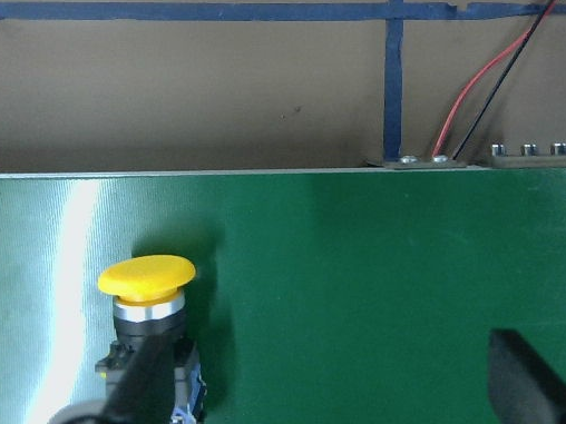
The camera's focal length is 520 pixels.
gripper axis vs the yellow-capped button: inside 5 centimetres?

No

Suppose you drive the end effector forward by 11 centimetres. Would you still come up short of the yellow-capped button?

No

